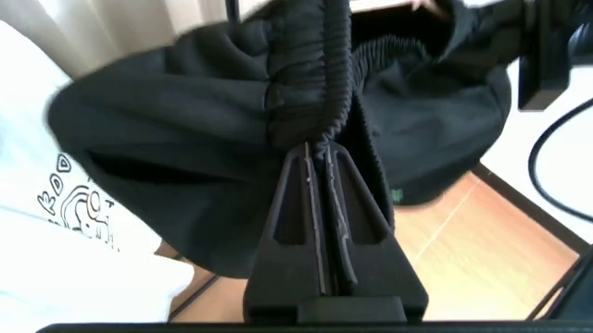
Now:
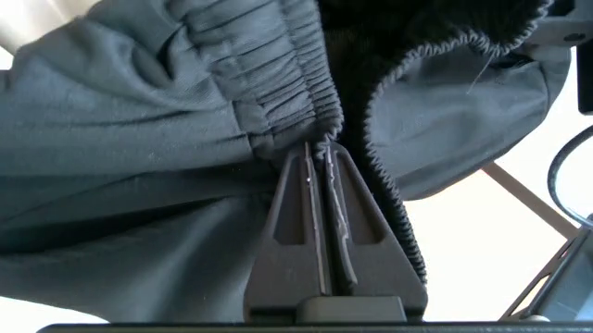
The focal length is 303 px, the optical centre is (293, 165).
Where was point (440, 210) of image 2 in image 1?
[459, 235]
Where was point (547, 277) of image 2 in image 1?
[562, 288]
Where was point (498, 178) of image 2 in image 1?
[517, 203]
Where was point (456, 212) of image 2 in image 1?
[475, 237]
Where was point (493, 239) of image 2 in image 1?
[515, 265]
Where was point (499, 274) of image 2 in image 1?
[524, 302]
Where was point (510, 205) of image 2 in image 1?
[531, 232]
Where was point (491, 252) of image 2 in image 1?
[513, 279]
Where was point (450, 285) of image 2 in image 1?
[472, 312]
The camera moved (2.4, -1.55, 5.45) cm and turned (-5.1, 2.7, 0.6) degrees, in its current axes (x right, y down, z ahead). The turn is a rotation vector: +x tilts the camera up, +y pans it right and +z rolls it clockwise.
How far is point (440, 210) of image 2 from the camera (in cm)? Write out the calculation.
Match in image 1: (459, 235)
Lens distortion: small
Corrected for the turn = (459, 235) rotated by (5.1, -2.7, -0.6) degrees = (439, 204)
Parallax in y = 204 - 210 = -6 px, too small to triangulate
Estimated depth ~ 134.4 cm
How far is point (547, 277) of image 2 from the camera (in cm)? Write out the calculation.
Match in image 1: (562, 288)
Lens distortion: small
Corrected for the turn = (562, 288) rotated by (5.1, -2.7, -0.6) degrees = (531, 251)
Parallax in y = 251 - 277 = -26 px
Pixels from centre = 251 - 165 = 86 px
Depth = (focal length * move down - pixels from centre * move ahead) / parallax = (303 * (-1.55) - 86 * 5.45) / (-26) = (-469.65 - 468.7) / (-26) = -938.35 / (-26) = 36.1 cm
